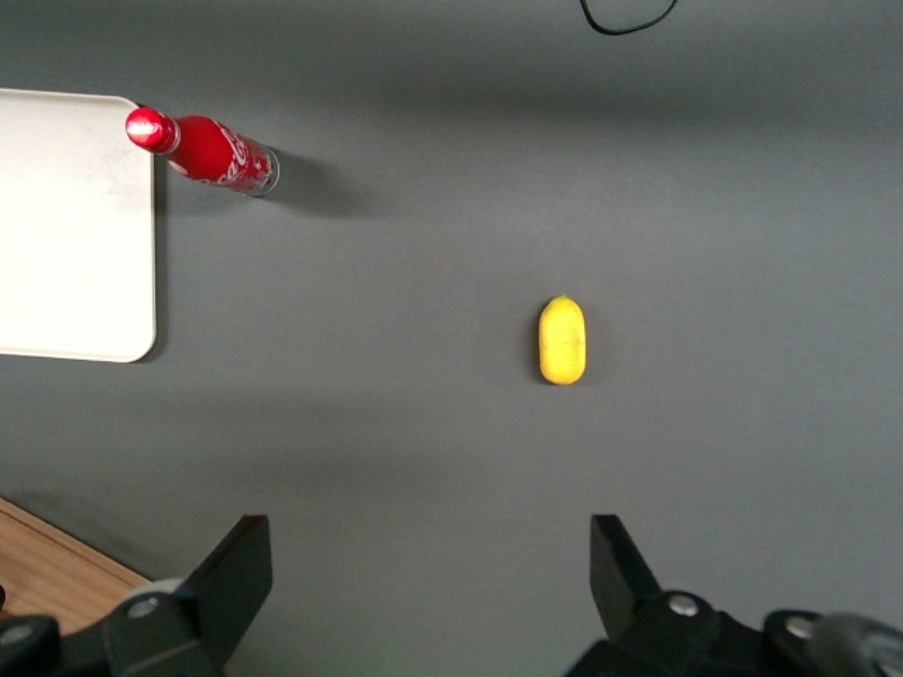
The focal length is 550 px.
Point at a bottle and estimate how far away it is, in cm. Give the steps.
Position in the image: (202, 148)
Endpoints: (188, 177), (216, 122)
Apparent size = sqrt((216 - 188)^2 + (177 - 122)^2) = 62 px
True size ≈ 4.9 cm
Distance = focal length * true size / apparent size = 550 * 4.9 / 62 = 43.5 cm
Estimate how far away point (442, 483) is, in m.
0.582
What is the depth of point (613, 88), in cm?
52.8
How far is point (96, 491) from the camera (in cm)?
58.6
